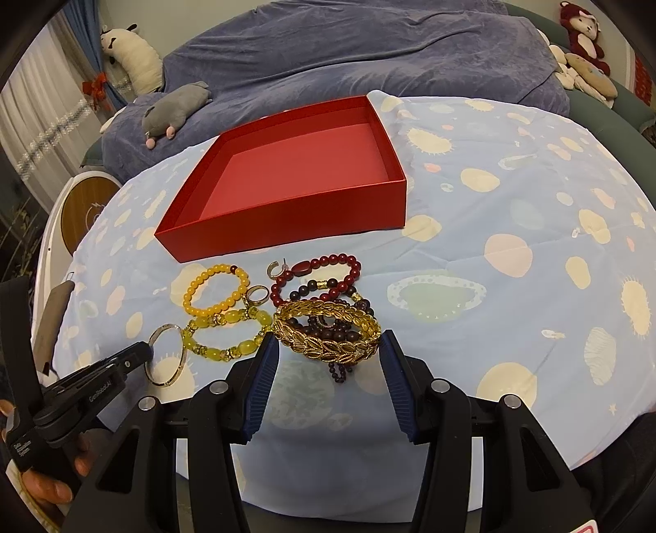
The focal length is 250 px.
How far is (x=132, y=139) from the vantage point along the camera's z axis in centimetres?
83.1

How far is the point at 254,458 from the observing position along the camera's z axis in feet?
0.428

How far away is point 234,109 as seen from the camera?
80.4 cm

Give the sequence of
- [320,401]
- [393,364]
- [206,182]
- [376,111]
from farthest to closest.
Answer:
[376,111] > [206,182] > [320,401] > [393,364]

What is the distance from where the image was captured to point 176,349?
19.0 cm

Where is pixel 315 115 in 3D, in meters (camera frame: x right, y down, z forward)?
(-0.022, -0.243, 0.331)

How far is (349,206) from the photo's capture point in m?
0.192

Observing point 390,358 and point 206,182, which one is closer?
point 390,358

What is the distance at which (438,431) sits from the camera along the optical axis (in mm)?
57

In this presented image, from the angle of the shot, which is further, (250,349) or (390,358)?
(250,349)

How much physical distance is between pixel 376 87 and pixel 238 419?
955mm

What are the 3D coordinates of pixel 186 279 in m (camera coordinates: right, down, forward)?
(-0.148, 0.003, 0.234)

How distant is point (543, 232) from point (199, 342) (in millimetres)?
325

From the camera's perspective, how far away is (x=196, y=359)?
0.593 ft

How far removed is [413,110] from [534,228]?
287 millimetres

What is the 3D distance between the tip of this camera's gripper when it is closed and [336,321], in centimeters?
1.4

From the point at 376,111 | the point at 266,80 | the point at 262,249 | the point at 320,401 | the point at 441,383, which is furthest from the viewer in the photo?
the point at 266,80

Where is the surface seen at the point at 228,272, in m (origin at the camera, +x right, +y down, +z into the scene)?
(-0.094, -0.004, 0.224)

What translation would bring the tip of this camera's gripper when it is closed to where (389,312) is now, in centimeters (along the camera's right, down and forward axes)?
(4.0, -1.2, 4.2)

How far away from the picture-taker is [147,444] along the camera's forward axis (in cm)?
4.5

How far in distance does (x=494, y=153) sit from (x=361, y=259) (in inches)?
9.45

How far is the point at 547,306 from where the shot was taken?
0.139 metres

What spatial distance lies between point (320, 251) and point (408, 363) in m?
0.142

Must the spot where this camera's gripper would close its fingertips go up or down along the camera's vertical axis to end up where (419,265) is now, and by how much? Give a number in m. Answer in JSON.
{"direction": "up", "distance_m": 0.044}

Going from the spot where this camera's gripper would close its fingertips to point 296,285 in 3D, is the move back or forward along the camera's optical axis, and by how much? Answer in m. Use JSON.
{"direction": "forward", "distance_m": 0.072}

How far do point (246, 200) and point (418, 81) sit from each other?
0.811 m

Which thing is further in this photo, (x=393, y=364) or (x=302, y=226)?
(x=302, y=226)
